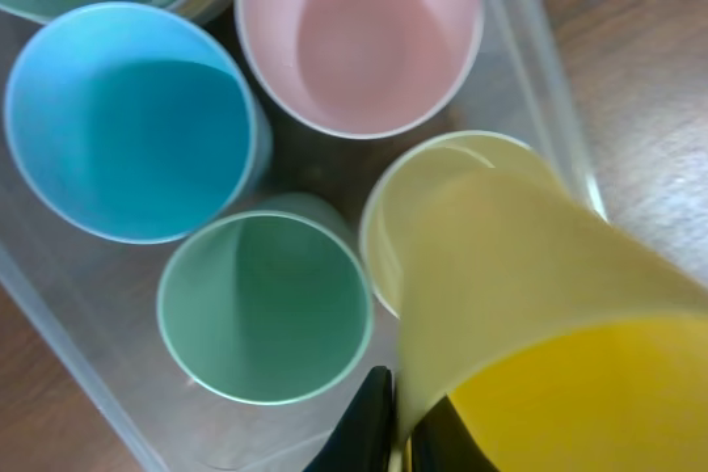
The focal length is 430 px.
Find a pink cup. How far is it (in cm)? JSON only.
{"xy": [361, 63], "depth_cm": 22.0}
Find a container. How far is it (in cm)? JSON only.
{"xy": [79, 279], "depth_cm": 23.5}
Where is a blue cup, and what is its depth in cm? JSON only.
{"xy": [139, 138], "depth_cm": 19.3}
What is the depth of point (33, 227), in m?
0.23
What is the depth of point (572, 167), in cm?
24.2
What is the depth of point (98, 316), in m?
0.24
